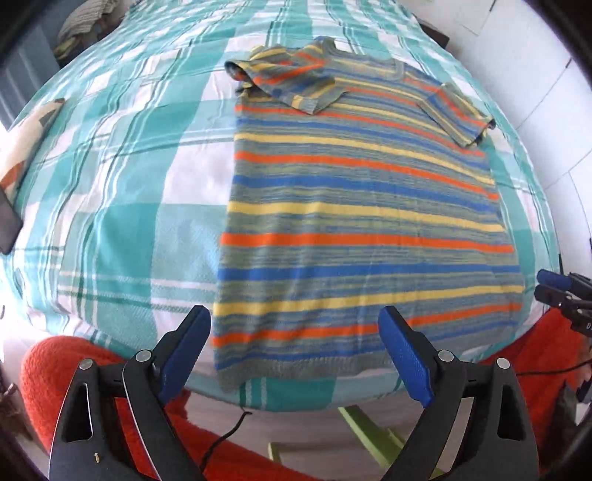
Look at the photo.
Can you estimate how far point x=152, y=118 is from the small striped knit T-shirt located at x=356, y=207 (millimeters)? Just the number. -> 232
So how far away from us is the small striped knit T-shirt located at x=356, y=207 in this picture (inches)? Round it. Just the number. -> 6
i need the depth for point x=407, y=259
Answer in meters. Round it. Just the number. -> 0.15
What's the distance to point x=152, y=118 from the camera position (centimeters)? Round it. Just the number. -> 19
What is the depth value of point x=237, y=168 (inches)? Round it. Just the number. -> 7
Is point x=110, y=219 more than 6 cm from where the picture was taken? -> Yes.
